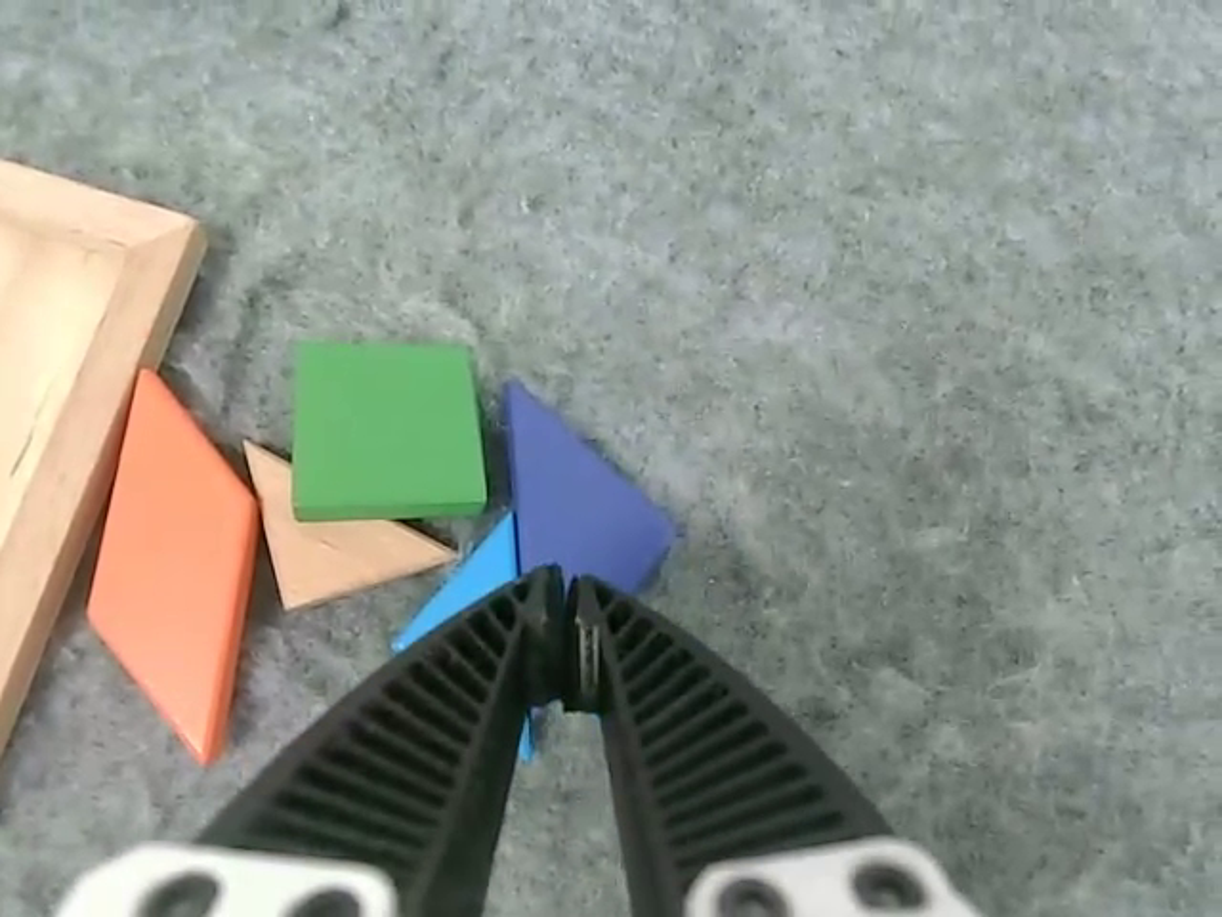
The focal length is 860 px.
If you pull the green square toward the centre of the photo, on which side of it are you, right or left? Format: JSON
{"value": "right"}
Which side edge of the image, right or left, would the green square reach first if pushed sideways along the shortest route out? Format: JSON
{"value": "left"}
